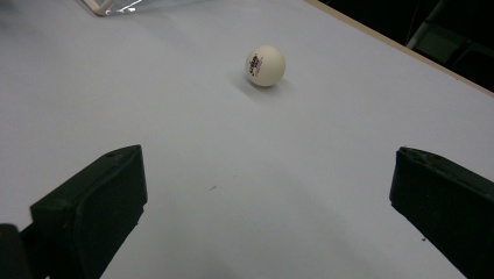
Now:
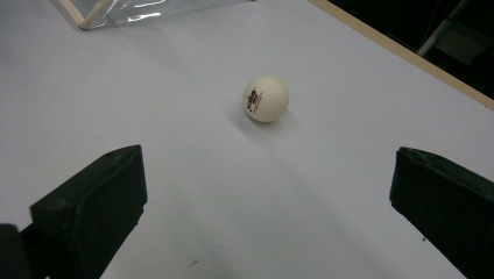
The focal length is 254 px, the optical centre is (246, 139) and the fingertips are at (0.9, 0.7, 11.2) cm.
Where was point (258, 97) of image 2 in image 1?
[259, 62]
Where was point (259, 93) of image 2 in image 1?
[260, 58]
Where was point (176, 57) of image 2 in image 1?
[184, 38]
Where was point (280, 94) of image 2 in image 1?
[277, 60]
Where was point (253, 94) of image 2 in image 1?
[254, 59]
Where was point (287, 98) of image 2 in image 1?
[283, 64]
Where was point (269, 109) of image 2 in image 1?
[269, 74]
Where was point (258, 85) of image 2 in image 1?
[258, 51]
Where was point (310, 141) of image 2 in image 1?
[305, 102]
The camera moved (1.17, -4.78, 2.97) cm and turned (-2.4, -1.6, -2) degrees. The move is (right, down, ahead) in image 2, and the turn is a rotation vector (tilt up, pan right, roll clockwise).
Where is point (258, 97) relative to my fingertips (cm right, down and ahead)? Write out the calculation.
Same point in image 1: (259, 62)
Lens distortion: small
Without the rotation = (259, 62) rotated by (2.4, 1.6, 2) degrees = (269, 51)
Disparity in y = 51 - 97 = -46 px
Pixels from centre = 51 - 139 = -88 px
Depth = (focal length · move down - pixels from centre · move ahead) / disparity = (254 · (-4.78) - (-88) · 2.97) / (-46) = (-1214.12 - (-261.36)) / (-46) = -952.76 / (-46) = 20.7 cm
Right of the camera = (x - centre x) · depth / focal length = (258 - 246) · 20.7 / 254 = 1.0 cm
Down from the camera = (y - centre y) · depth / focal length = (97 - 139) · 20.7 / 254 = -3.4 cm
Offset = (right, down, depth) - fingertips = (1.0, -3.4, 20.7) - (0.9, 0.7, 11.2) = (0.1, -4.1, 9.5) cm
Between the fingers? no
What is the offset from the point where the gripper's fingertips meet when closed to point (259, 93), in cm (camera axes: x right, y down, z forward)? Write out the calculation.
Same point in image 1: (260, 58)
Lens distortion: small
Without the rotation = (260, 58) rotated by (2.4, 1.6, 2) degrees = (270, 47)
Disparity in y = 47 - 93 = -46 px
Pixels from centre = 47 - 139 = -92 px
Depth = (focal length · move down - pixels from centre · move ahead) / disparity = (254 · (-4.78) - (-92) · 2.97) / (-46) = (-1214.12 - (-273.24)) / (-46) = -940.88 / (-46) = 20.5 cm
Right of the camera = (x - centre x) · depth / focal length = (259 - 246) · 20.5 / 254 = 1.0 cm
Down from the camera = (y - centre y) · depth / focal length = (93 - 139) · 20.5 / 254 = -3.7 cm
Offset = (right, down, depth) - fingertips = (1.0, -3.7, 20.5) - (0.9, 0.7, 11.2) = (0.1, -4.4, 9.3) cm
Between the fingers? no
